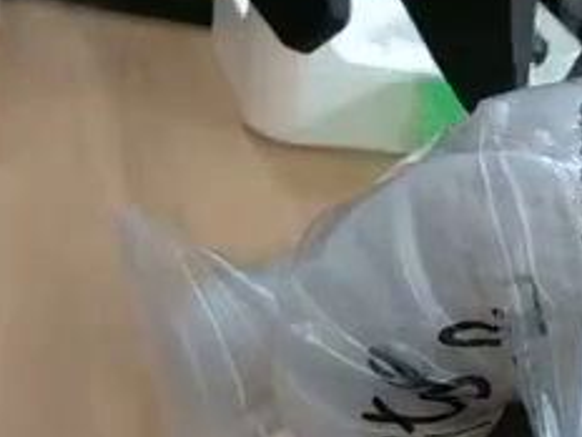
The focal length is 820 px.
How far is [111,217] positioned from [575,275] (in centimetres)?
30.1

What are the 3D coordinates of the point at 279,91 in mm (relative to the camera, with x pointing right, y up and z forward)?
(-3, 65, 441)

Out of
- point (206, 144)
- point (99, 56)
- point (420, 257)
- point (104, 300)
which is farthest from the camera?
point (99, 56)

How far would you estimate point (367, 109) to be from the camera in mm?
450

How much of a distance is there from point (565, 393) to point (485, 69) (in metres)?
0.078

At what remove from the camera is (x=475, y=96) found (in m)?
0.150

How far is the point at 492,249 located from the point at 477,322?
10 millimetres

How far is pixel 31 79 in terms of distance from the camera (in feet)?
1.478

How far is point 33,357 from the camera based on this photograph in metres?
0.302

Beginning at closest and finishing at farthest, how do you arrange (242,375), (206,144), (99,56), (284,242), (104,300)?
1. (242,375)
2. (104,300)
3. (284,242)
4. (206,144)
5. (99,56)

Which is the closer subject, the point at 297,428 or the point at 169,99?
the point at 297,428

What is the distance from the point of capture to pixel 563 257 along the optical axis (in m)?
0.095

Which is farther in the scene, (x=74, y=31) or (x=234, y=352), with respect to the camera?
(x=74, y=31)

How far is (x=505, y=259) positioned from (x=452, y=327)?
0.013 metres

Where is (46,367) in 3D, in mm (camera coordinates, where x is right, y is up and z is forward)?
(-80, -51, 299)

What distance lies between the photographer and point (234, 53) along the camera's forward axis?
0.479 meters

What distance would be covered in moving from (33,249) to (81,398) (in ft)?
0.255

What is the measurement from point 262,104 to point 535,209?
36.0cm

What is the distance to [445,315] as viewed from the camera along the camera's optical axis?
106 millimetres

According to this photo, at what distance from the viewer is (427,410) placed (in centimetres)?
11.2

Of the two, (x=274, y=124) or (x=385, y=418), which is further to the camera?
(x=274, y=124)

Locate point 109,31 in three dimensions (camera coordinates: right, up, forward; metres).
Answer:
(-0.099, 0.105, 0.513)

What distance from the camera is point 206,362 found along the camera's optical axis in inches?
5.28
